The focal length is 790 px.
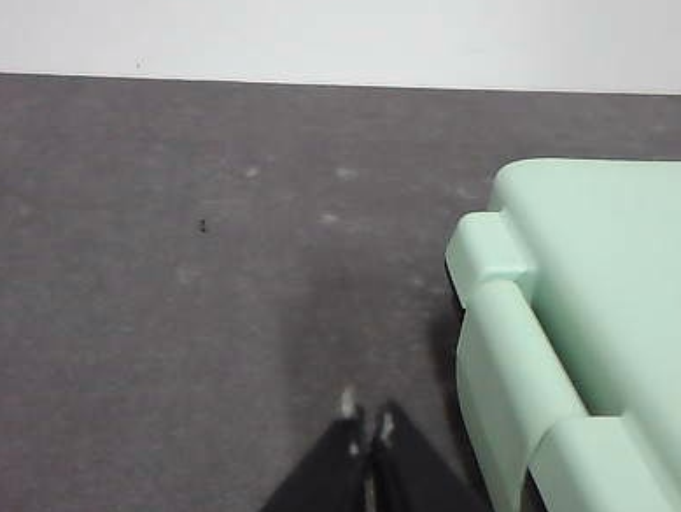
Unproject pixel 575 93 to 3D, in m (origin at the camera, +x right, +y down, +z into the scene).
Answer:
(0.220, -0.152, 0.737)

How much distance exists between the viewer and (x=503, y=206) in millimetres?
327

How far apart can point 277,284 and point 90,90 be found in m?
0.334

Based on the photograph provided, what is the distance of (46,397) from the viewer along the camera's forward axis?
1.086 ft

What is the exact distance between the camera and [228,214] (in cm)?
48.3

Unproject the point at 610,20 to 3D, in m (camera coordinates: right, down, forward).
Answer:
(0.245, -0.214, 0.711)

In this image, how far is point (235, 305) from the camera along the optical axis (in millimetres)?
397

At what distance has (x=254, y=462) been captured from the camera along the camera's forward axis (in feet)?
1.003

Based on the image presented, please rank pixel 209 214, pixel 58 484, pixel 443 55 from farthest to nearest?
pixel 443 55 → pixel 209 214 → pixel 58 484

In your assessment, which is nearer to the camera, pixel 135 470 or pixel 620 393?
pixel 620 393

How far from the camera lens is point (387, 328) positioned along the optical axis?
388 millimetres

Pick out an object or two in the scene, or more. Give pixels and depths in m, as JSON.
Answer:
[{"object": "flat griddle", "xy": [673, 344], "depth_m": 0.234}]

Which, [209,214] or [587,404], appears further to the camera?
[209,214]

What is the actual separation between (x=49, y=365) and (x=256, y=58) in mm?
416

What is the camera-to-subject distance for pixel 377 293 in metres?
0.415

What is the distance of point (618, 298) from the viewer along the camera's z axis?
255 mm

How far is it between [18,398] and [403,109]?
0.424 m

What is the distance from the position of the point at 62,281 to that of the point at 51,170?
0.139 metres
